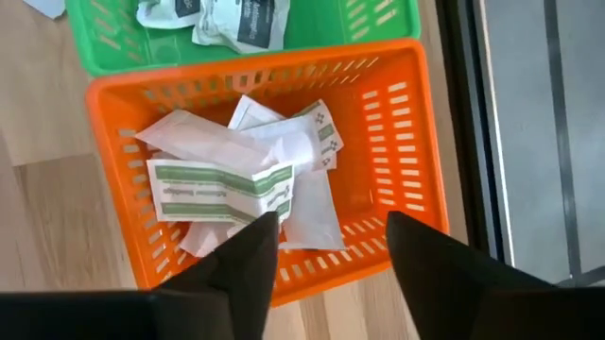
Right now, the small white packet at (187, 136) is 89mm from the gripper tips.
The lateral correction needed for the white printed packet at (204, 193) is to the left.
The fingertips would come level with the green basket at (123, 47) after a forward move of 62mm.
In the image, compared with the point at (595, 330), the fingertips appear higher.
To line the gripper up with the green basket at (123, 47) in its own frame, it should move 99mm to the left and 60mm up.
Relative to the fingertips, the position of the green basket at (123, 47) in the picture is higher.
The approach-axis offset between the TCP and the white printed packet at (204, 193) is 46mm.
